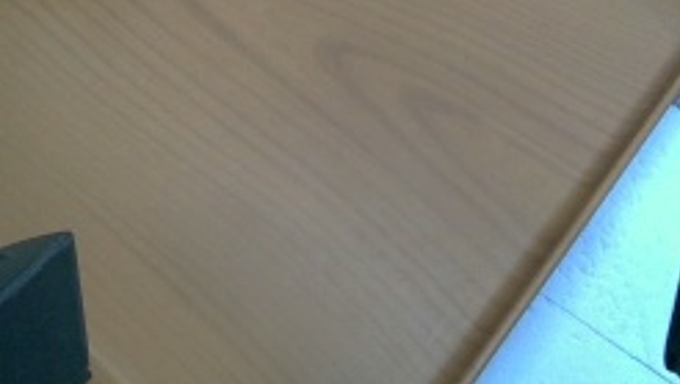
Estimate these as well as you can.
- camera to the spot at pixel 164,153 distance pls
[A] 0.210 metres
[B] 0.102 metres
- [A] 0.210 metres
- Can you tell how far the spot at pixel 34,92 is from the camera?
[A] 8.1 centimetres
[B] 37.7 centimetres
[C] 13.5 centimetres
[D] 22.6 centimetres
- [D] 22.6 centimetres
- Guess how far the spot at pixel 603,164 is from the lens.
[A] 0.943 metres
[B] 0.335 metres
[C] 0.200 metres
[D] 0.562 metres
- [C] 0.200 metres
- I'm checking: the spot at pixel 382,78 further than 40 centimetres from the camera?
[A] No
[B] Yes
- [A] No
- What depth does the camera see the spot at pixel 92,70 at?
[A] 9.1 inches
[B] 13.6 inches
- [A] 9.1 inches
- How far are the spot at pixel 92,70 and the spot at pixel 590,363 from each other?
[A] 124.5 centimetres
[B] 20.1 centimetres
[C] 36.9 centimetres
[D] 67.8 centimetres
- [B] 20.1 centimetres
